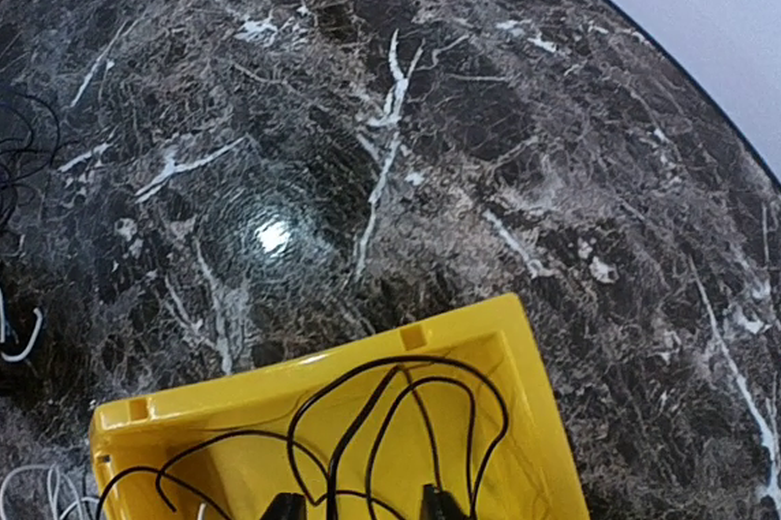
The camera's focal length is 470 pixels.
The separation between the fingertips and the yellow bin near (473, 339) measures 62 millimeters.
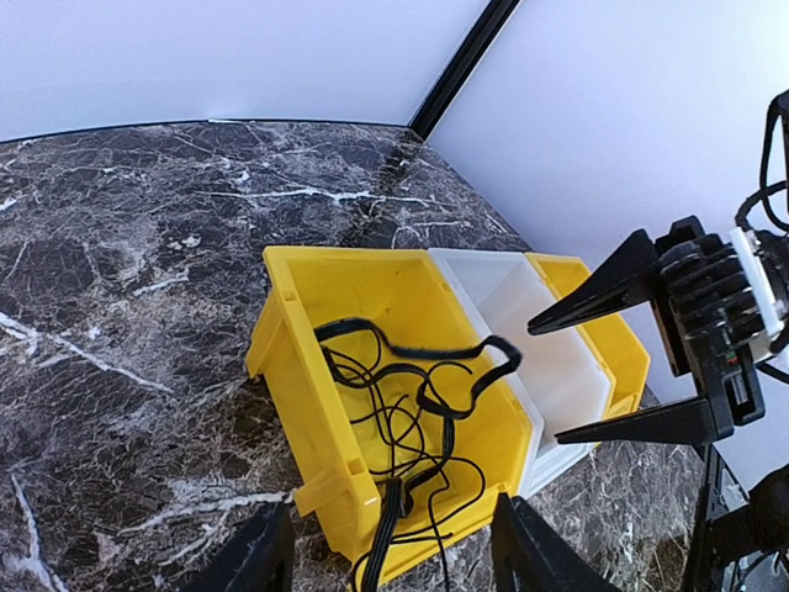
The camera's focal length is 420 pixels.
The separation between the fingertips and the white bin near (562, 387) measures 270 millimeters.
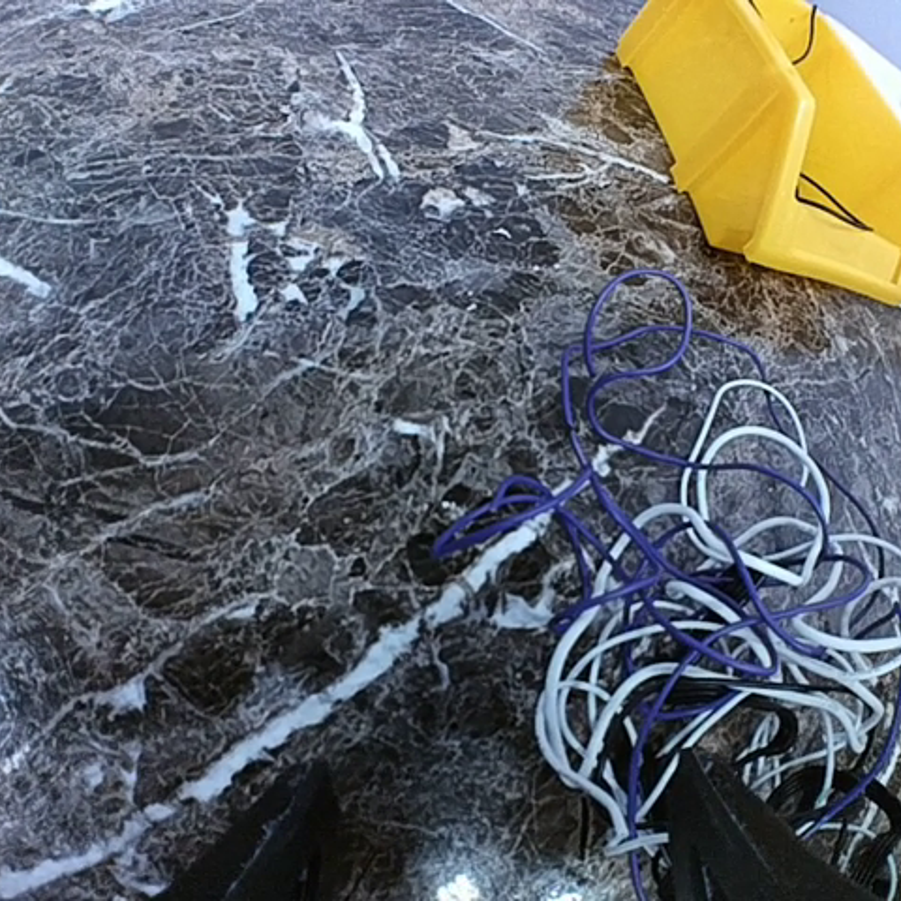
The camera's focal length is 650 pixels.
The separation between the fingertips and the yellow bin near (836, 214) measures 233 millimeters.
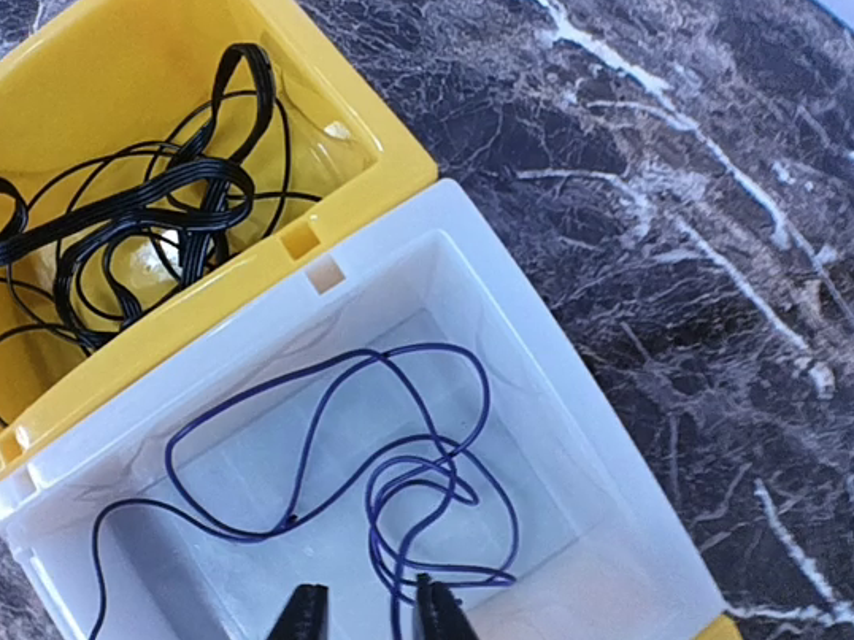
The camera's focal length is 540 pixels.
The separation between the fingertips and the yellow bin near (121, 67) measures 179 millimeters.
